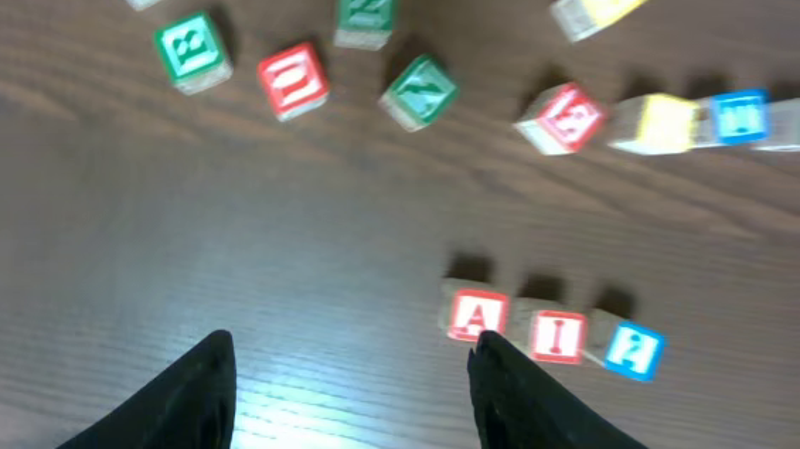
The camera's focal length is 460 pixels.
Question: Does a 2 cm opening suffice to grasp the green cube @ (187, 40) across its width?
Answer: no

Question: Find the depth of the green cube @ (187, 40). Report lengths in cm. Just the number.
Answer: 24.4

